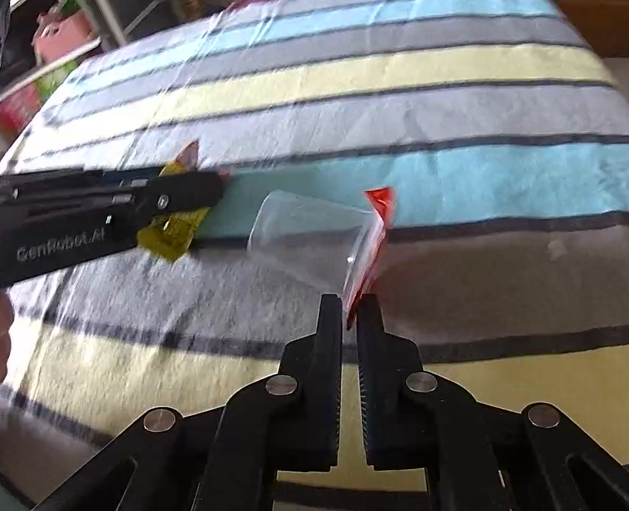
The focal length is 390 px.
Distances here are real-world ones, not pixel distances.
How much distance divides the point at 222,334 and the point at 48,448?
4.45 inches

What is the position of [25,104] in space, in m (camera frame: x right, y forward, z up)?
(-1.066, 1.064, 0.502)

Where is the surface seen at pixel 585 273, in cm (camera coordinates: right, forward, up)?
(10.2, 12.4, -1.0)

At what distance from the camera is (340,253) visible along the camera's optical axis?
152 mm

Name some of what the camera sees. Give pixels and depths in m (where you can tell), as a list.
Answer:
- red scrap [384, 209]
- wrapper [172, 231]: 0.179 m
- clear plastic cup [309, 237]

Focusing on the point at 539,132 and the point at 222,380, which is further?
the point at 539,132

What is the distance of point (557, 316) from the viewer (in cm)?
12.0

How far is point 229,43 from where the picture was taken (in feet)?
1.04

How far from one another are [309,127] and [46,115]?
0.37m

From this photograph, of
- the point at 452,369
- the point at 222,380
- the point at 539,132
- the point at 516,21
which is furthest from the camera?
the point at 516,21

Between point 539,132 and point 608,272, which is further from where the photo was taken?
point 539,132

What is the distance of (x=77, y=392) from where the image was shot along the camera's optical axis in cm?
15.5

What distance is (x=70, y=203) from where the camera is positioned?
0.12m

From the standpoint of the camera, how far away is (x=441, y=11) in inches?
10.21

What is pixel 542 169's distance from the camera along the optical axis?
0.15 m

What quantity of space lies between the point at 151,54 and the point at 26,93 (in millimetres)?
1129

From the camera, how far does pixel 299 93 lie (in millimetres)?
237

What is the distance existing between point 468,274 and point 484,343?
0.03 metres
